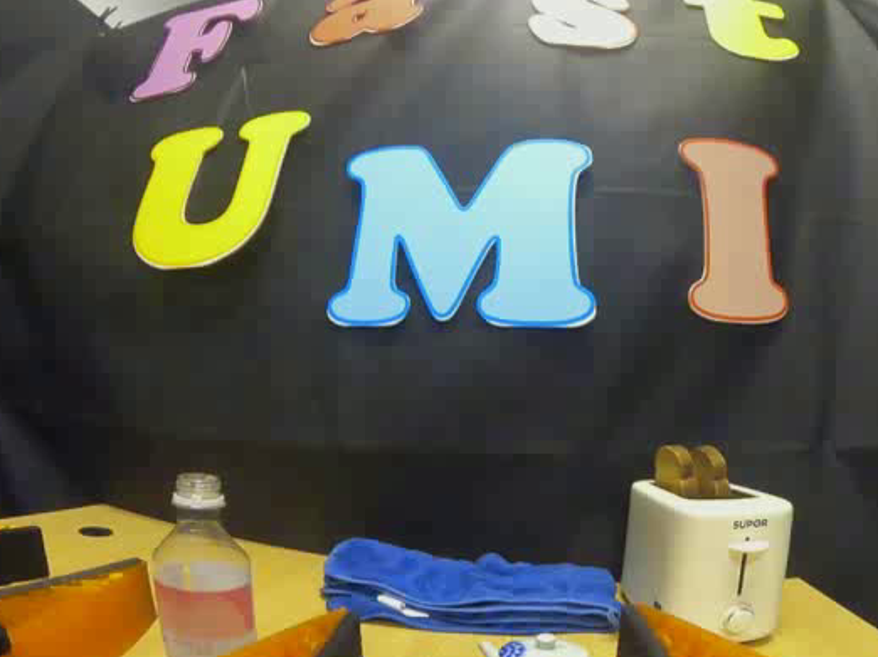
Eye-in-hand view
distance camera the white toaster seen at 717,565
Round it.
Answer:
42 centimeters
